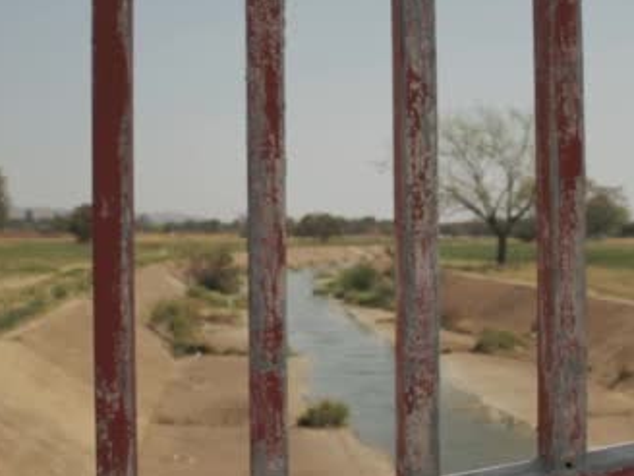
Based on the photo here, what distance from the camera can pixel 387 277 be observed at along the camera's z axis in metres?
56.9

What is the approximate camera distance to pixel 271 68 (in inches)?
126

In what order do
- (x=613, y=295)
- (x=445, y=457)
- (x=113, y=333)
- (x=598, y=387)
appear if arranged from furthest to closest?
(x=613, y=295) → (x=598, y=387) → (x=445, y=457) → (x=113, y=333)

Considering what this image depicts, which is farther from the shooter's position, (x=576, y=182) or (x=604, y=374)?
(x=604, y=374)

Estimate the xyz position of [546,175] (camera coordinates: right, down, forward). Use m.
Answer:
(0.86, -0.23, 3.52)

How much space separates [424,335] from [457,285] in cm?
3866

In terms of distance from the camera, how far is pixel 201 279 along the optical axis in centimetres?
4939

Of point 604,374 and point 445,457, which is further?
point 604,374

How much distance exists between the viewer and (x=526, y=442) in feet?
48.8

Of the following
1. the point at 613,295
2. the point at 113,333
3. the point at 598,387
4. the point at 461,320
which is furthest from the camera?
the point at 461,320

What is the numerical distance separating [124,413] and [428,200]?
1266mm

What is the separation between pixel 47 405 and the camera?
14842mm

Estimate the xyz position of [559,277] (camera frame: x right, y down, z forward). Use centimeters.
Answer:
(89, 15, 345)

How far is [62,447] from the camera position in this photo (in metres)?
12.8

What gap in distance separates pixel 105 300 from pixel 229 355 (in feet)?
75.2

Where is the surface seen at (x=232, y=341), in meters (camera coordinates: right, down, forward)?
(-2.52, 3.10, 28.19)

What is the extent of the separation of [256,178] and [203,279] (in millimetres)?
46598

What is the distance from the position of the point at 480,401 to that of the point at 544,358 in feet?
51.4

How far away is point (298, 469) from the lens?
12850mm

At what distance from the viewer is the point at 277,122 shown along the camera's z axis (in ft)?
10.5

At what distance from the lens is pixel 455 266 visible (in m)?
54.6

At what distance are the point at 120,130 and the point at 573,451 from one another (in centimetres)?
199

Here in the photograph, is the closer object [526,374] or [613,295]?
[526,374]
